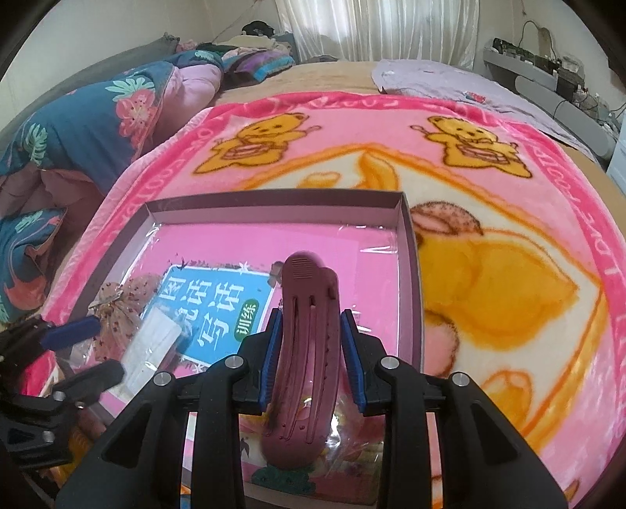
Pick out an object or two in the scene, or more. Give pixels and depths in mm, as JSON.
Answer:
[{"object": "pink teddy-bear blanket", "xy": [489, 255], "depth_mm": 172}, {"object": "maroon hair clip", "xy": [307, 313], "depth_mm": 114}]

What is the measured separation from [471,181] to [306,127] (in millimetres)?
286

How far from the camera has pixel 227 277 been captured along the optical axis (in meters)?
0.195

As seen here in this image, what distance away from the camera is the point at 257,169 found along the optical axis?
308mm

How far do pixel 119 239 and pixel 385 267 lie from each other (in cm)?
29.0

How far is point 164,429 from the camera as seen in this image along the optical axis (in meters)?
0.044

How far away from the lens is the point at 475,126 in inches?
13.25

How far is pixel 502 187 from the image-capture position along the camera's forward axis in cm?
22.3

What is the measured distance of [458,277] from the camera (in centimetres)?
16.7

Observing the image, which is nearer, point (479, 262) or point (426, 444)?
point (426, 444)

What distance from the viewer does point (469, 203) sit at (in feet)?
0.702

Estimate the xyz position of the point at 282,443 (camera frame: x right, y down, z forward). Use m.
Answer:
(-0.012, 0.078, 0.078)

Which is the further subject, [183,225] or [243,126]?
[243,126]

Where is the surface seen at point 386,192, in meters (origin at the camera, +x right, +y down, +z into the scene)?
(0.063, -0.053, 0.187)

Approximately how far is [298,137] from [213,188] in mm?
162

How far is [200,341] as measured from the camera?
6.33 inches

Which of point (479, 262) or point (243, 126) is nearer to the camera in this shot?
point (479, 262)

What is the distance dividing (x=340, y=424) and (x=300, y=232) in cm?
16.2
